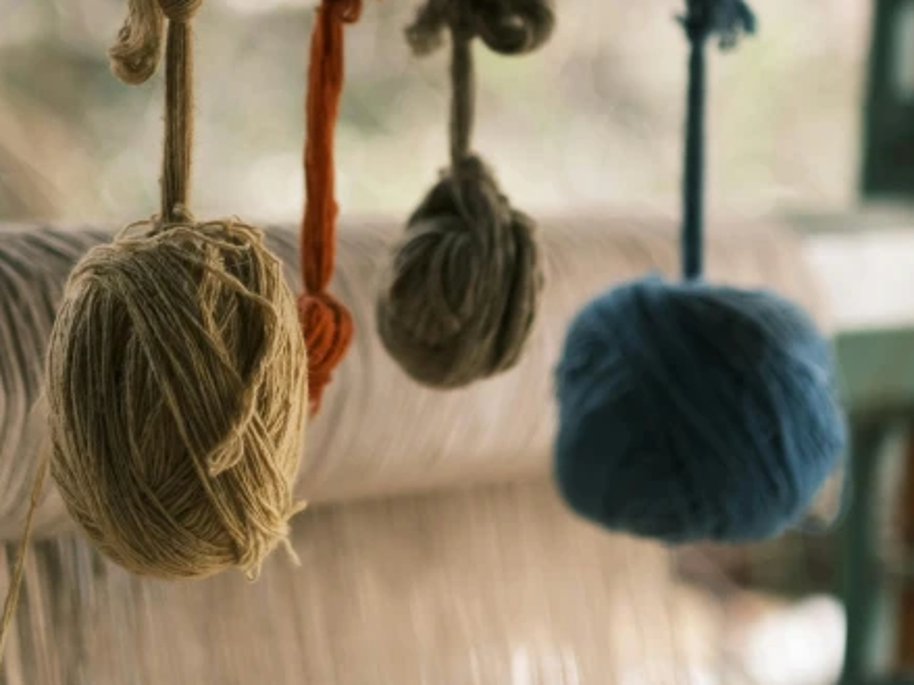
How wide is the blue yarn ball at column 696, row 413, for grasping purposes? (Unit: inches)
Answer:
roughly 4.0 in
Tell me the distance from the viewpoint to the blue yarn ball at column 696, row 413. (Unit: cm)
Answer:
roughly 101.7 cm
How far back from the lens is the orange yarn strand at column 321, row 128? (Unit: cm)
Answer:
roughly 93.4 cm
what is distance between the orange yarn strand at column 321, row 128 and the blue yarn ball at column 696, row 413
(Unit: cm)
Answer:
roughly 18.5 cm
